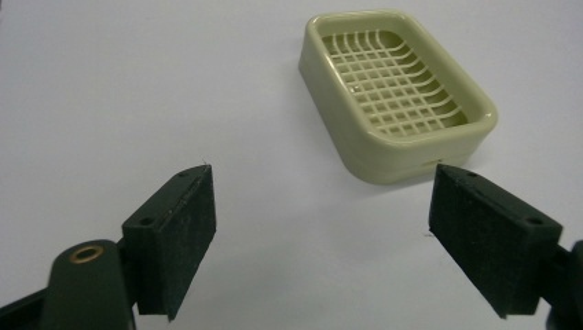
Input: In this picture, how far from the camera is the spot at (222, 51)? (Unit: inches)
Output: around 8.9 inches
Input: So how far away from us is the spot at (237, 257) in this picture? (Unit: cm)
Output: around 13.9 centimetres
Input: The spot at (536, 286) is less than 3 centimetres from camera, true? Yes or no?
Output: no
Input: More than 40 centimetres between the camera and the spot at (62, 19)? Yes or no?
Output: no
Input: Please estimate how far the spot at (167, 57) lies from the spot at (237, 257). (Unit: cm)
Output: around 15.9 centimetres
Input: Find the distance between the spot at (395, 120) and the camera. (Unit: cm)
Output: around 17.6 centimetres
